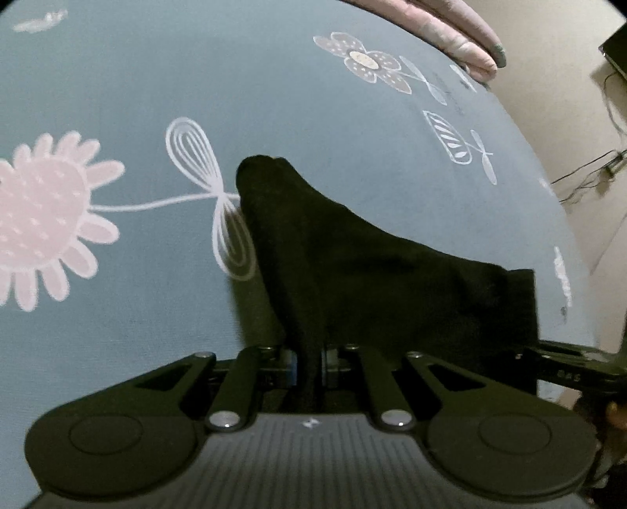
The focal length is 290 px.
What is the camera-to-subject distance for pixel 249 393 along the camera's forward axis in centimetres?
7.3

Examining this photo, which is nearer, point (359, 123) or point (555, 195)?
point (359, 123)

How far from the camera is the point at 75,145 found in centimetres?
15.2

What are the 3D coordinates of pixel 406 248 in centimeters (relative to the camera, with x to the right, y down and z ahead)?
(7.7, -1.3, 22.7)

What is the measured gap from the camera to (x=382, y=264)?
21.3 centimetres

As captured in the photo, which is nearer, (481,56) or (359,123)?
(359,123)

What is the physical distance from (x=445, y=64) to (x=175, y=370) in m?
0.89

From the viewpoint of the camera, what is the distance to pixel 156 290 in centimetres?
15.2

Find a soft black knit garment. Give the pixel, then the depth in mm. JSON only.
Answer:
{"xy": [353, 274], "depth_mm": 203}

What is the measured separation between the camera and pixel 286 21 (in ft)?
1.13

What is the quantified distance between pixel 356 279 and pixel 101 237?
0.17 metres

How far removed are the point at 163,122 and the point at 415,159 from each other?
26.4 centimetres

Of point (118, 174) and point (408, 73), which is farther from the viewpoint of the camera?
point (408, 73)

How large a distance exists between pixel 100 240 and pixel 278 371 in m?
0.14

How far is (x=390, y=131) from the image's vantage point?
1.016 ft

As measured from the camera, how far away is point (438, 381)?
76mm

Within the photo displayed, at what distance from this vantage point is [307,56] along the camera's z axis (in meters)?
0.31

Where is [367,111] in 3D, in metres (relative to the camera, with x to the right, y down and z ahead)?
(0.068, -0.182, 0.308)
